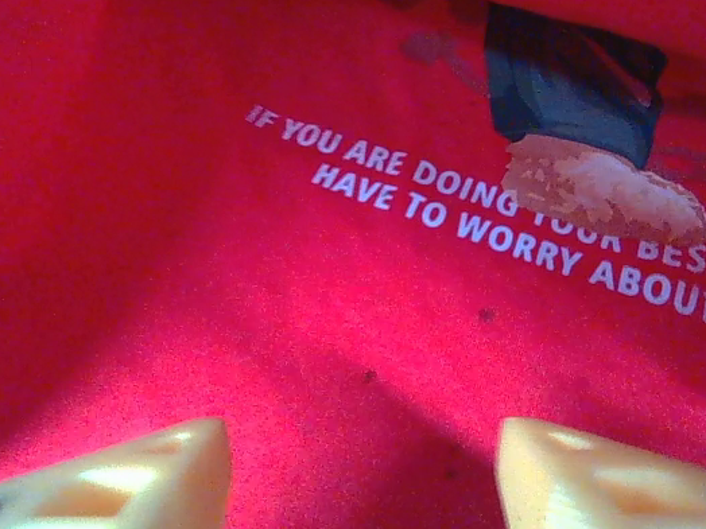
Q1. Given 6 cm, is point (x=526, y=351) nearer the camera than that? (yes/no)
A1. no

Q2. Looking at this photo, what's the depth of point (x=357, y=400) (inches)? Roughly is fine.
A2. 5 in

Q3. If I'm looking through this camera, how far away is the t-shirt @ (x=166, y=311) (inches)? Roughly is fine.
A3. 6 in

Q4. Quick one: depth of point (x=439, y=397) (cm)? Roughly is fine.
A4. 14 cm

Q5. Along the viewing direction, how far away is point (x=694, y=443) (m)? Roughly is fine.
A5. 0.13 m

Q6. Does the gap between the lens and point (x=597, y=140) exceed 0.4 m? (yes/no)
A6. no

